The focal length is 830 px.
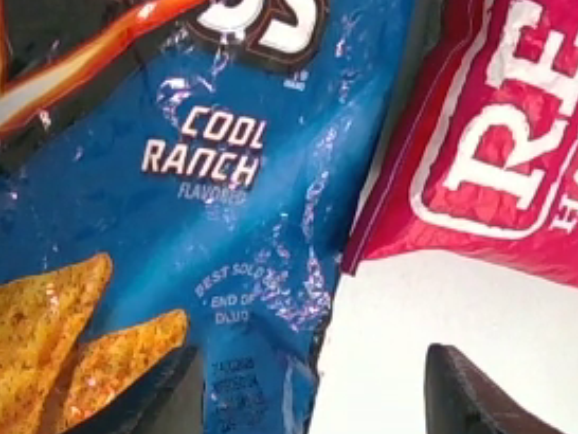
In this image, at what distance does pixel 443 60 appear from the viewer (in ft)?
0.746

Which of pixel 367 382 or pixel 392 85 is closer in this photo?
pixel 392 85

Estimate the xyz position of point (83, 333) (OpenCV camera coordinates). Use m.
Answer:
(-0.044, 0.025, 0.176)

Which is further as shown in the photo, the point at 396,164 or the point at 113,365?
the point at 396,164

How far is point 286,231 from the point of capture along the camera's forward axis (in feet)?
0.734

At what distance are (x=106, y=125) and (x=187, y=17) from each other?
2.9 cm

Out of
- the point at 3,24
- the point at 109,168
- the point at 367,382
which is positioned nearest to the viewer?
the point at 3,24

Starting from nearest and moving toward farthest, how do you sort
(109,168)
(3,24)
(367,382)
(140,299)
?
(3,24) < (109,168) < (140,299) < (367,382)

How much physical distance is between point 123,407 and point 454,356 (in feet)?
0.184

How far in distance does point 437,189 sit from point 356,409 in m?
0.107

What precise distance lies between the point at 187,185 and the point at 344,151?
52 mm

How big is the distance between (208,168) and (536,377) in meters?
0.214

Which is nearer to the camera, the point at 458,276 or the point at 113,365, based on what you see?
the point at 113,365

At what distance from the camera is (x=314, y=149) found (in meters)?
0.218

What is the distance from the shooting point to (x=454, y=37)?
0.230 meters

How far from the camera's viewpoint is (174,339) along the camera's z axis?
20.3 cm

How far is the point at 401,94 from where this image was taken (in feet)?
0.807

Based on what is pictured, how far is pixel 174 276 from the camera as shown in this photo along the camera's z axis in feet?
0.653

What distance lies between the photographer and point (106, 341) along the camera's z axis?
0.184 metres

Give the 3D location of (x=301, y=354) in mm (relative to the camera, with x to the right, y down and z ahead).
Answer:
(4, 41, 243)

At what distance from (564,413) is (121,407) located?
30.2 centimetres

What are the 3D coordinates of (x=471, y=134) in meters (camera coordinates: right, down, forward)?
(0.050, -0.023, 0.227)

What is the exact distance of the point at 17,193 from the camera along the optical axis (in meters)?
0.153
